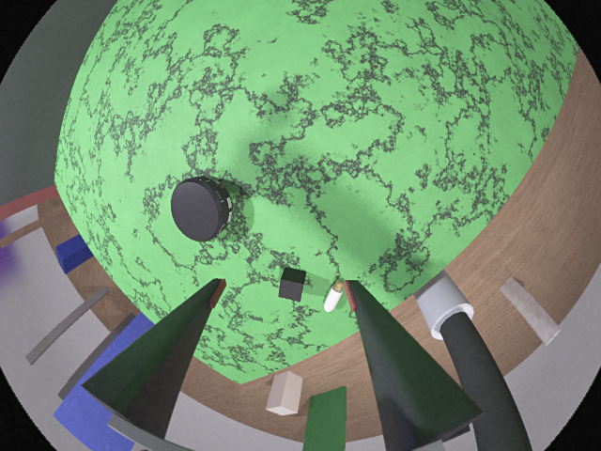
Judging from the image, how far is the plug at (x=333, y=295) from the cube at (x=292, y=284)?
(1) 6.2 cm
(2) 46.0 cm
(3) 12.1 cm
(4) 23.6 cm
1
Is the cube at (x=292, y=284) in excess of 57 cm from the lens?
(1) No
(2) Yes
1
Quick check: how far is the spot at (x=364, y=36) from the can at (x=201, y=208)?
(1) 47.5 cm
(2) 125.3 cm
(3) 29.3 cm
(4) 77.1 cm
3
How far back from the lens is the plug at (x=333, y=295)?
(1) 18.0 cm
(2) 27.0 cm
2
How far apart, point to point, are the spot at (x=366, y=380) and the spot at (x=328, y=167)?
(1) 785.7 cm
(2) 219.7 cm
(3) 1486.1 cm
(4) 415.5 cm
2
